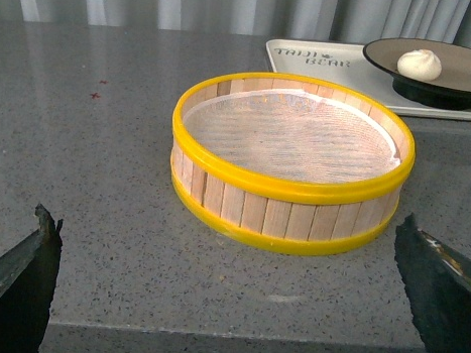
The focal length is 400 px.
Which half of the photo could be discarded by mistake without losing the cream-white bun, left or right? left
Suppose the steamer basket at (267, 212) exactly fills one box and the cream-white bun exactly fills another. Which box holds the cream-white bun, the smaller box or the bigger box? the smaller box
False or true: the steamer basket at (267, 212) is not smaller than the cream-white bun in real life? true
